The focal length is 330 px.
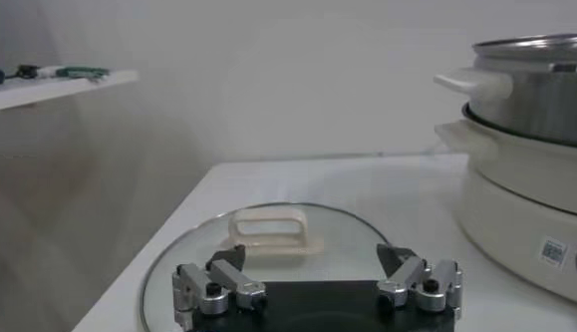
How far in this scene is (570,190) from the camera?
0.849 feet

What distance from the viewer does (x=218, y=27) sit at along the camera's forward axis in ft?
2.040

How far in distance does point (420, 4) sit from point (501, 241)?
0.438 m

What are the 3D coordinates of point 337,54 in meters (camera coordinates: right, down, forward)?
(0.092, -0.209, 0.617)

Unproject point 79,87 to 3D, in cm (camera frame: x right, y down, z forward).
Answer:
(-27.3, -10.3, 43.2)

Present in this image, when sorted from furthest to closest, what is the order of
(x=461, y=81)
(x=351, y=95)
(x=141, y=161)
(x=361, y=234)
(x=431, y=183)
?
(x=141, y=161), (x=351, y=95), (x=431, y=183), (x=361, y=234), (x=461, y=81)

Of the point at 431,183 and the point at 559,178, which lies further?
the point at 431,183

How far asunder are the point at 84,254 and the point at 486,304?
898mm

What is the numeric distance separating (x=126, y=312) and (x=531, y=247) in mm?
393

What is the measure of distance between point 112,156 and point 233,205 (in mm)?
383

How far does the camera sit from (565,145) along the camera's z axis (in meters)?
0.250

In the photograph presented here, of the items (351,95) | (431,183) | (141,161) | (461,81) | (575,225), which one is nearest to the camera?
(575,225)

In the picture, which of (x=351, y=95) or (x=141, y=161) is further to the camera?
(x=141, y=161)

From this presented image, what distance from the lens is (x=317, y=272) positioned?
13.95 inches

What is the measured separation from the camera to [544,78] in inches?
10.12

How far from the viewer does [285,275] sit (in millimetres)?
355

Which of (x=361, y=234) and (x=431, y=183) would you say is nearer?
(x=361, y=234)

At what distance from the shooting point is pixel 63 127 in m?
0.722

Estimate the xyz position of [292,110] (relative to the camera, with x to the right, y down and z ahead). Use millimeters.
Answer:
(9, -112, 663)

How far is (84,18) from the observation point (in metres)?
0.640

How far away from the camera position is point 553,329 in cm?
26.5

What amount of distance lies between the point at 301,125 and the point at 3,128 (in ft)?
2.175

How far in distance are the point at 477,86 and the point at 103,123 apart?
2.318ft
